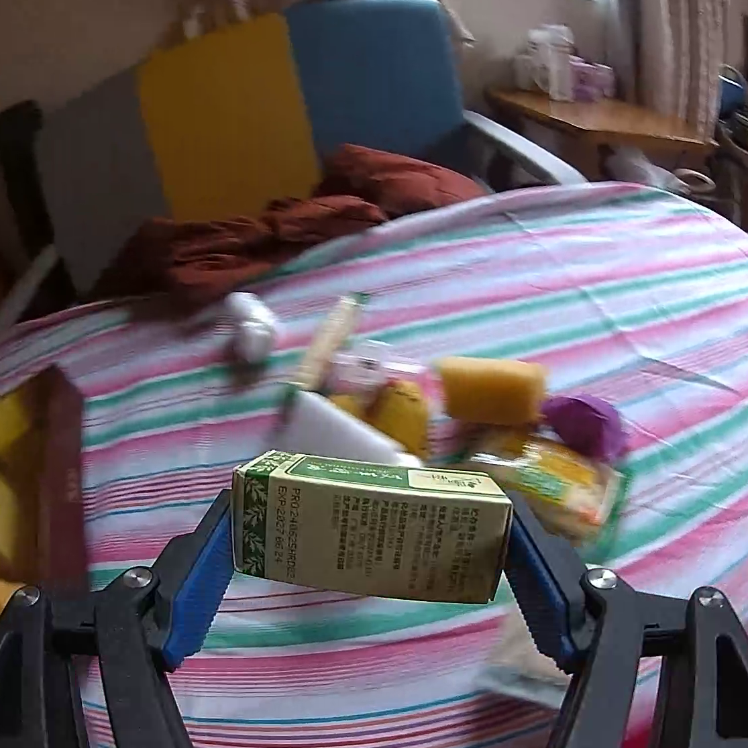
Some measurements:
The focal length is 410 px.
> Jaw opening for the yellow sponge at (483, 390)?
4.0 centimeters
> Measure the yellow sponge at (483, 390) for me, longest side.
6.3 centimeters
